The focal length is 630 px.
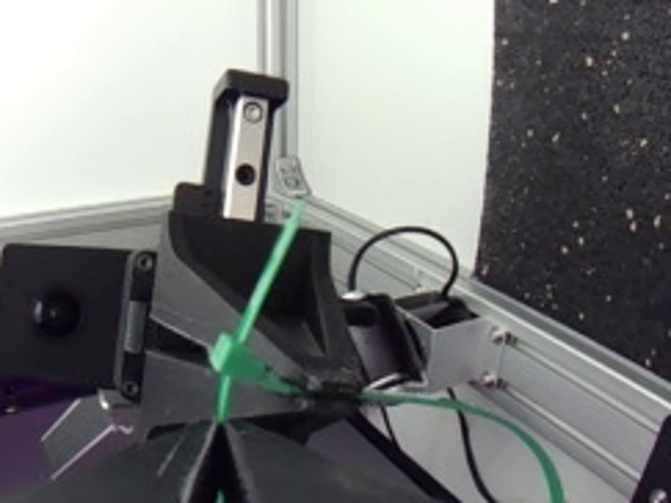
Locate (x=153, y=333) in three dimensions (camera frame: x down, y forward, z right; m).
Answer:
(0.025, 0.184, -0.055)

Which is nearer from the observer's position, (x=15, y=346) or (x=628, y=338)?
(x=15, y=346)

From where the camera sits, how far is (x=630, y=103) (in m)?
0.38

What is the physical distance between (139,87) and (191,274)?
62.9cm

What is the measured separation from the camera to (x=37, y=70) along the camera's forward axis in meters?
0.64

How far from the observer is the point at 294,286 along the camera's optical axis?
176mm

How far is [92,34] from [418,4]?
375 millimetres

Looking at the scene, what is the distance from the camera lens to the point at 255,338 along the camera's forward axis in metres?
0.12

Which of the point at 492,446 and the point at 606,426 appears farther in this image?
the point at 492,446

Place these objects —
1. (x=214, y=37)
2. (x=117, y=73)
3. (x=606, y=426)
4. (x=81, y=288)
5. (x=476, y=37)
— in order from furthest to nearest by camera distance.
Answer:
(x=214, y=37) > (x=117, y=73) > (x=476, y=37) > (x=606, y=426) > (x=81, y=288)

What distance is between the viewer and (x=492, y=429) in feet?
1.80

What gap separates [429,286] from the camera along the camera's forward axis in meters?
0.56

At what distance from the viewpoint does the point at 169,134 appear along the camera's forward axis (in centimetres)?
74.9

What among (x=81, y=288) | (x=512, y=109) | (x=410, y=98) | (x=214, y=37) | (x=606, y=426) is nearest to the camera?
(x=81, y=288)

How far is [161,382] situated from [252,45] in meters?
0.68

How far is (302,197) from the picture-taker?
78.3 cm

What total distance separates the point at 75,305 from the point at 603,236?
35.6 cm

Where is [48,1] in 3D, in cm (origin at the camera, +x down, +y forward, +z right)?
(-29.1, 62.3, -31.7)

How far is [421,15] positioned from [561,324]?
0.30m

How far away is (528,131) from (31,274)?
383 millimetres

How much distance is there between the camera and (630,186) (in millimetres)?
389

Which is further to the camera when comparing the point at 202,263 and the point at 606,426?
the point at 606,426

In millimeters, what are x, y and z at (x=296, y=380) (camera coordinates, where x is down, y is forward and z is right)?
(23, 109, -7)
